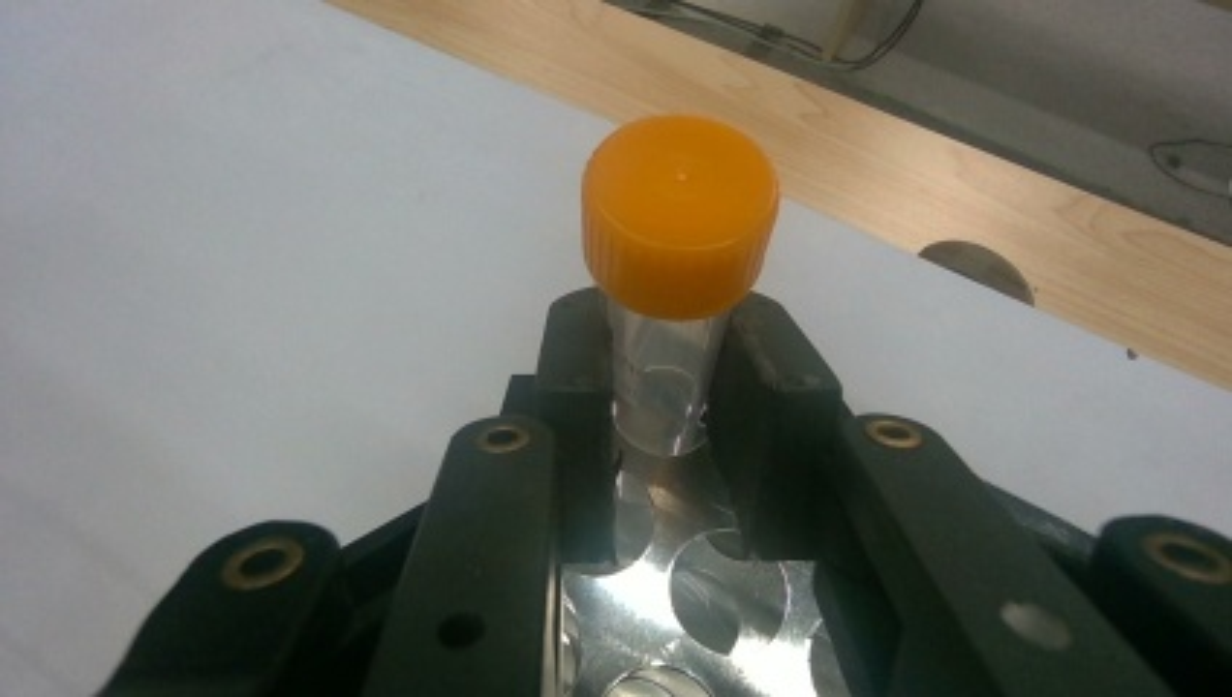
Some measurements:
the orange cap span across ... 1.8 centimeters
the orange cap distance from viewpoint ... 6.0 centimeters
